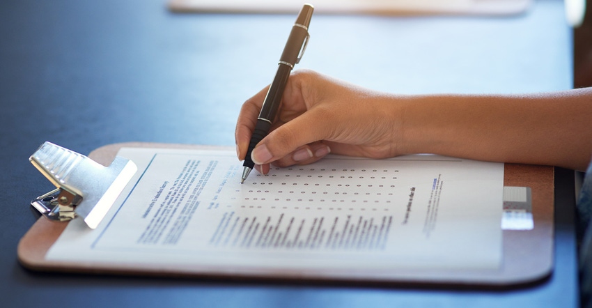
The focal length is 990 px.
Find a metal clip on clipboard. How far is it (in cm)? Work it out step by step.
Pixel: (79, 184)
Endpoints: (31, 163), (123, 188)
Size in pixels = sqrt((123 - 31)^2 + (188 - 163)^2) = 95 px
True size: about 6.5 cm
Distance from the camera = focal length * true size / size in pixels = 990 * 6.5 / 95 = 67.7 cm
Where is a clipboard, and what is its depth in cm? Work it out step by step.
Pixel: (510, 272)
Endpoints: (17, 251), (552, 243)
Size in pixels = sqrt((552 - 17)^2 + (251 - 243)^2) = 535 px
True size: about 32.1 cm
Distance from the camera = focal length * true size / size in pixels = 990 * 32.1 / 535 = 59.4 cm
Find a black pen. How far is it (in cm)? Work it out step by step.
Pixel: (279, 83)
Endpoints: (240, 182), (310, 5)
Size in pixels = sqrt((310 - 240)^2 + (182 - 5)^2) = 190 px
True size: about 14.2 cm
Distance from the camera = focal length * true size / size in pixels = 990 * 14.2 / 190 = 74.0 cm
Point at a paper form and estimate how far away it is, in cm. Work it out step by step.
Pixel: (297, 214)
Endpoints: (63, 231), (499, 210)
Size in pixels = sqrt((499 - 63)^2 + (231 - 210)^2) = 437 px
True size: about 28.2 cm
Distance from the camera = focal length * true size / size in pixels = 990 * 28.2 / 437 = 63.9 cm
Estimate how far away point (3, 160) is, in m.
0.76
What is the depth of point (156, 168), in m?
0.72
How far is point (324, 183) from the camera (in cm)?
68.4
